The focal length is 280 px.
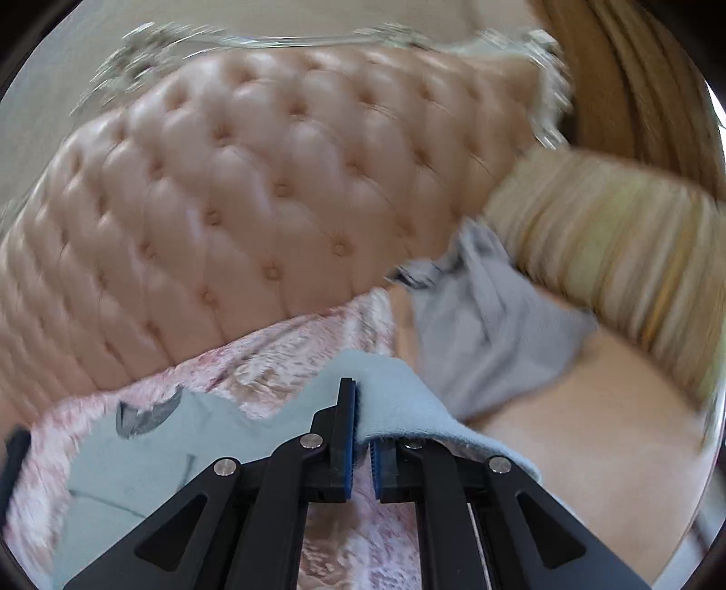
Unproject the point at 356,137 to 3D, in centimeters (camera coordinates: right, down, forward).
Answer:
(-0.5, -28.6, 40.2)

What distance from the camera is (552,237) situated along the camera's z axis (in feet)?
0.979

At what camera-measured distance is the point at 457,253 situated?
335 mm

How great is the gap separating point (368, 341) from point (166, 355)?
0.409m

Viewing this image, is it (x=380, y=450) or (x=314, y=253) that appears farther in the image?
(x=314, y=253)

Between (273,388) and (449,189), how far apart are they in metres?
0.457

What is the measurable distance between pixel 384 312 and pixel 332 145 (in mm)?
285

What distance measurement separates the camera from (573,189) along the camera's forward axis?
0.275 m

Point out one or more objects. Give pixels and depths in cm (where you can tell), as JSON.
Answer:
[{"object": "tufted pink headboard", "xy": [254, 191], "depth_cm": 39.7}, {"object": "blanket", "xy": [291, 341], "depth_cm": 40.9}, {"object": "striped beige pillow", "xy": [604, 241]}]

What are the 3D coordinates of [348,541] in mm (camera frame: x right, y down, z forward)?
(-8, 164, 149)

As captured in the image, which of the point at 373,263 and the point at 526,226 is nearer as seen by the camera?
the point at 526,226

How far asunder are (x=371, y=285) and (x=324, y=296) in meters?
0.091

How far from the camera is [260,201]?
40.7 cm

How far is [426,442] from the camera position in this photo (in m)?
0.075

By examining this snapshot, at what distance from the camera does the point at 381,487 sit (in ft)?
0.205

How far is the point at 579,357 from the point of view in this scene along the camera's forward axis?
0.219 m

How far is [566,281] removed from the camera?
0.959ft

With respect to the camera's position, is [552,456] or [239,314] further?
[239,314]
